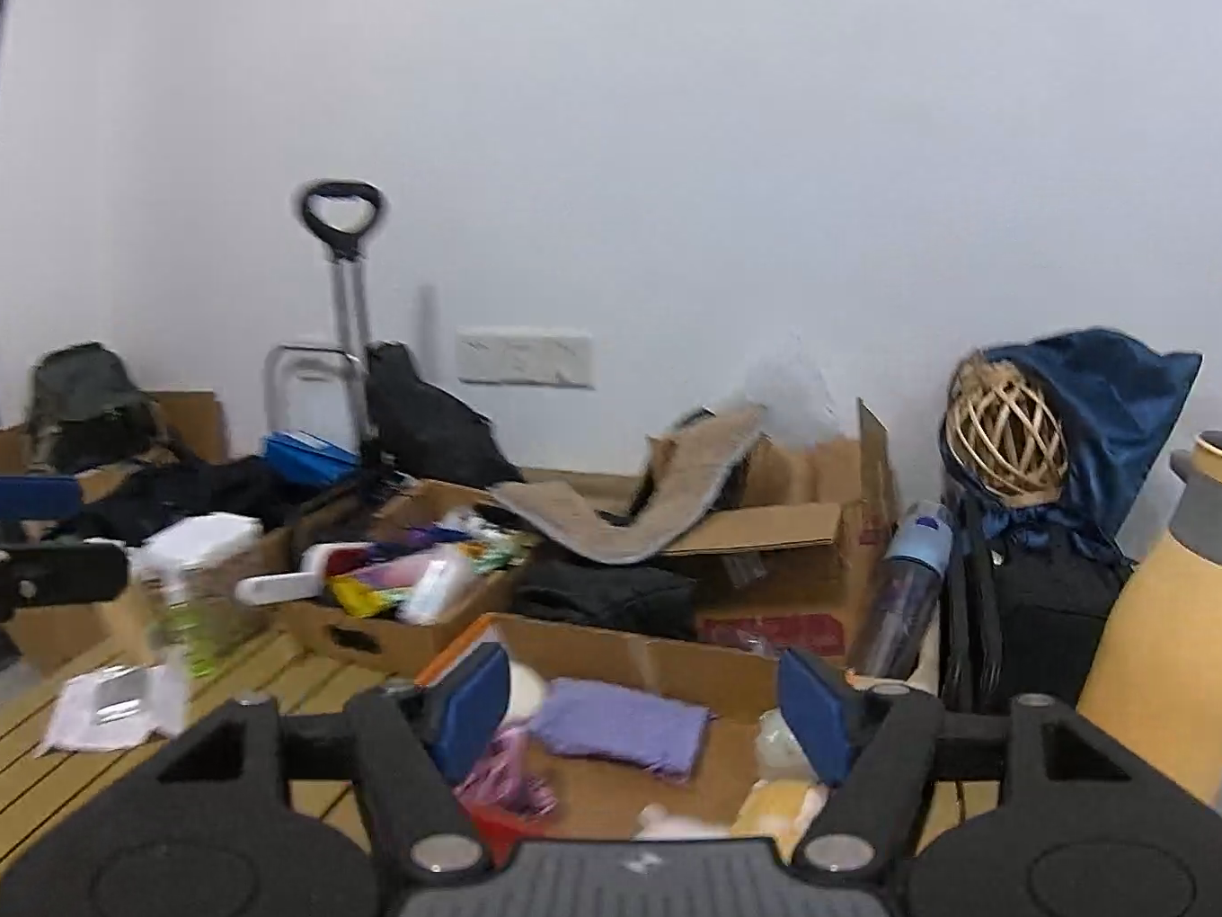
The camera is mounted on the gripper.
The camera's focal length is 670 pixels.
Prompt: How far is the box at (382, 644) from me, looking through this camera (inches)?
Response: Roughly 23.7 inches.

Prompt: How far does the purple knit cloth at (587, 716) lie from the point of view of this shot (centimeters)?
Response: About 51.2 centimeters.

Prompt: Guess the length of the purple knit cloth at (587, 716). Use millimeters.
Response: 131 millimeters end to end.

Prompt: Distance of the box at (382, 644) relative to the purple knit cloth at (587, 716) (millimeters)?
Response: I'd say 229 millimeters.

